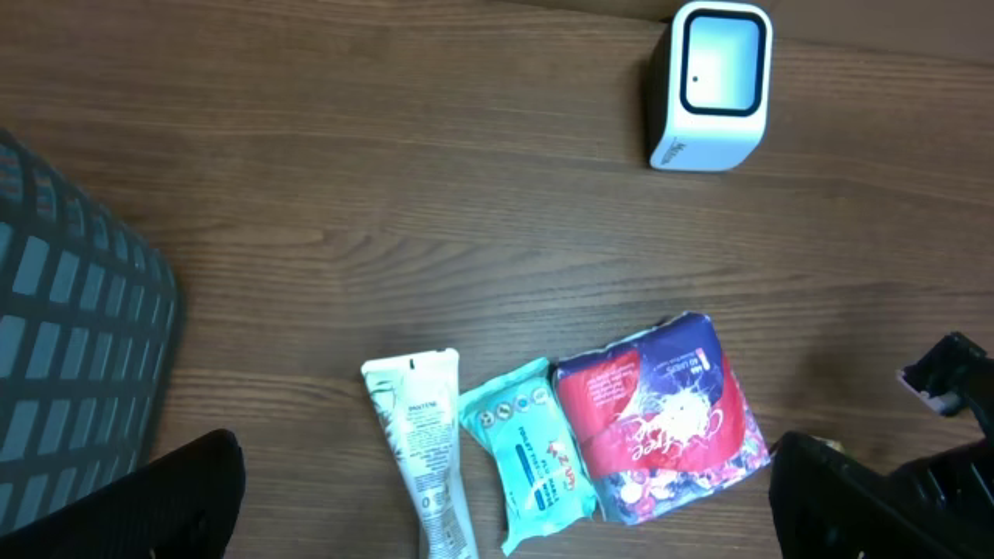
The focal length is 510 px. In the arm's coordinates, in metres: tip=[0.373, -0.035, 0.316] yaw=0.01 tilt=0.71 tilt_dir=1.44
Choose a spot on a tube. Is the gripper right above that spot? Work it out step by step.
Tube: at (412, 381)
Going straight down, the gripper lands at: (448, 418)
Offset right in the picture ~ -0.027 m
Offset up in the picture ~ 0.026 m
Picture right, in the arm's axes = (cos(yaw), sin(yaw)) = (cos(0.01), sin(0.01)) = (1.000, 0.010)
Picture up, in the arm's axes = (-sin(yaw), cos(yaw)) = (-0.010, 1.000)
Move = offset right * picture right + offset up * picture up = -0.027 * (1.000, 0.010) + 0.026 * (-0.010, 1.000) = (-0.027, 0.026) m
Target = tip + move = (0.373, -0.035) + (-0.027, 0.026) = (0.346, -0.009) m
Length of the move = sqrt((-0.027)**2 + 0.026**2) = 0.037 m
Lined up (within 0.02 m)? 0.037 >= 0.02, so no
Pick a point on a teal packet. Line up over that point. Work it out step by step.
Teal packet: at (513, 418)
Going straight down, the gripper lands at: (448, 418)
Offset right in the picture ~ 0.050 m
Offset up in the picture ~ 0.000 m
Picture right, in the arm's axes = (cos(yaw), sin(yaw)) = (cos(0.01), sin(0.01)) = (1.000, 0.010)
Picture up, in the arm's axes = (-sin(yaw), cos(yaw)) = (-0.010, 1.000)
Move = offset right * picture right + offset up * picture up = 0.050 * (1.000, 0.010) + 0.000 * (-0.010, 1.000) = (0.050, 0.001) m
Target = tip + move = (0.373, -0.035) + (0.050, 0.001) = (0.423, -0.034) m
Length of the move = sqrt(0.050**2 + 0.001**2) = 0.050 m
Lined up before moving (within 0.02 m)? 0.050 >= 0.02, so no
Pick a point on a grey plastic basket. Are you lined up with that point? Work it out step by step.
Grey plastic basket: at (90, 303)
Going straight down, the gripper lands at: (448, 418)
Offset right in the picture ~ -0.204 m
Offset up in the picture ~ 0.061 m
Picture right, in the arm's axes = (cos(yaw), sin(yaw)) = (cos(0.01), sin(0.01)) = (1.000, 0.010)
Picture up, in the arm's axes = (-sin(yaw), cos(yaw)) = (-0.010, 1.000)
Move = offset right * picture right + offset up * picture up = -0.204 * (1.000, 0.010) + 0.061 * (-0.010, 1.000) = (-0.205, 0.059) m
Target = tip + move = (0.373, -0.035) + (-0.205, 0.059) = (0.168, 0.024) m
Length of the move = sqrt((-0.205)**2 + 0.059**2) = 0.213 m
Lined up (within 0.02 m)? 0.213 >= 0.02, so no
